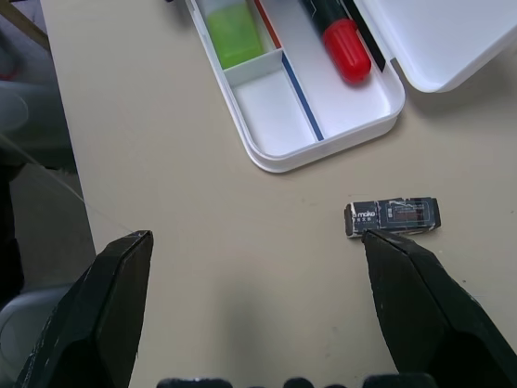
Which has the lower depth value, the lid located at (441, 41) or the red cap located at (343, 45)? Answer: the lid
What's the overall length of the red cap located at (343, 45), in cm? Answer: 3.6 cm
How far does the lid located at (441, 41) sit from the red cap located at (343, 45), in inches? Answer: 1.9 in
